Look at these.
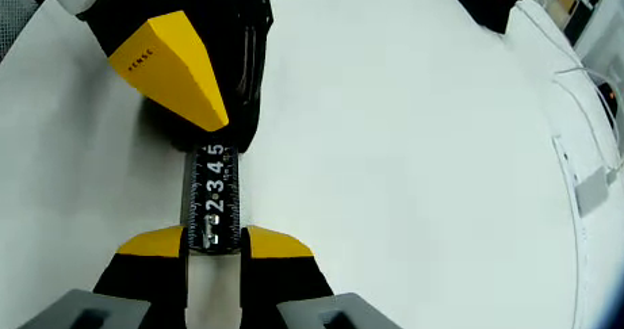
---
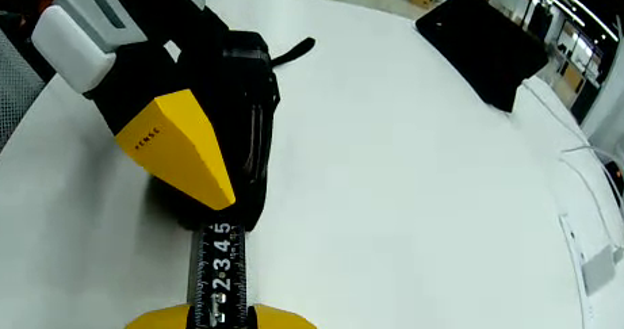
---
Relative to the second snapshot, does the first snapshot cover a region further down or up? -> down
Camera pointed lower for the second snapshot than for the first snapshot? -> no
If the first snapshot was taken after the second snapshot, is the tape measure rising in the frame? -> yes
